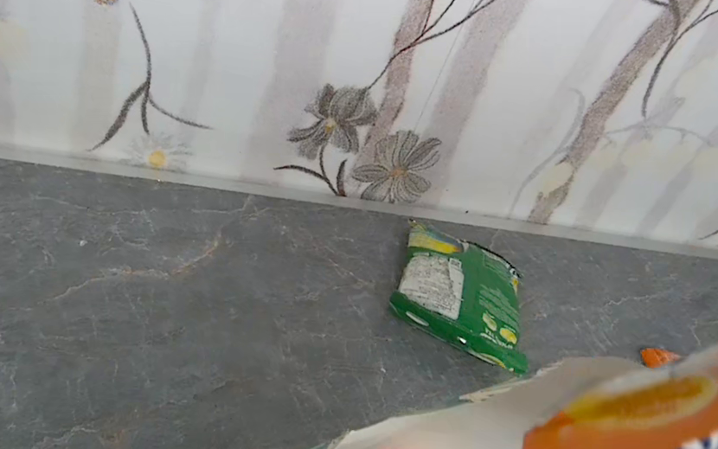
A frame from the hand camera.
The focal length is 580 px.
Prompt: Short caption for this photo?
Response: Green packet on a grey countertop

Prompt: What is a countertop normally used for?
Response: It is used as a flat work surface for preparing food or putting things down.

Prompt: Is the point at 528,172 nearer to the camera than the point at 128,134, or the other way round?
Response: the point at 128,134

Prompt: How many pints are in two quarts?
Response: Four pints

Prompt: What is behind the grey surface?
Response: A pale wall panel decorated with flowers and branches is behind the grey surface.

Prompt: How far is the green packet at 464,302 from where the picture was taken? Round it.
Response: 23 inches

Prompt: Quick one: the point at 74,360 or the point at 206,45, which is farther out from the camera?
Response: the point at 206,45

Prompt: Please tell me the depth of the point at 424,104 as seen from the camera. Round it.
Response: 26 inches

